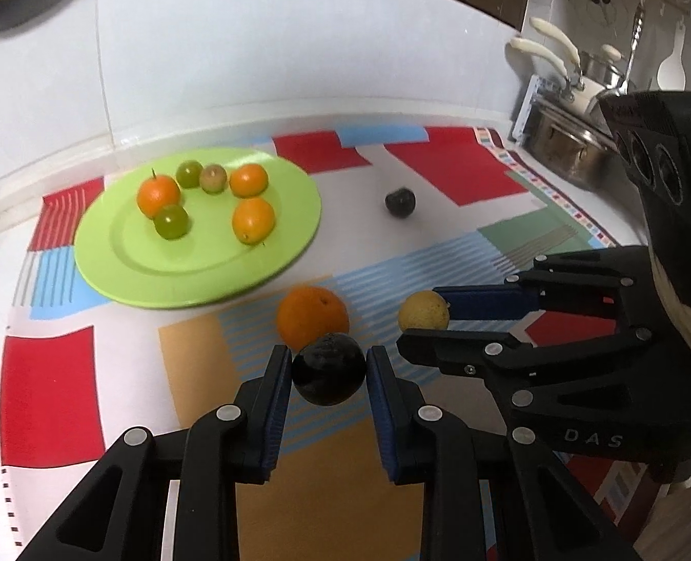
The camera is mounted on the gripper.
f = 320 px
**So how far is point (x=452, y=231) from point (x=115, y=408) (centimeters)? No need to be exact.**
About 31 cm.

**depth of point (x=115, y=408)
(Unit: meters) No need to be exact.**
It's 0.14 m away.

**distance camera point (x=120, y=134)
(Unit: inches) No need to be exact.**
10 in from the camera.

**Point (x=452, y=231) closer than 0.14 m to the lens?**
No

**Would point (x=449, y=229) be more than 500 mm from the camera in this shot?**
No

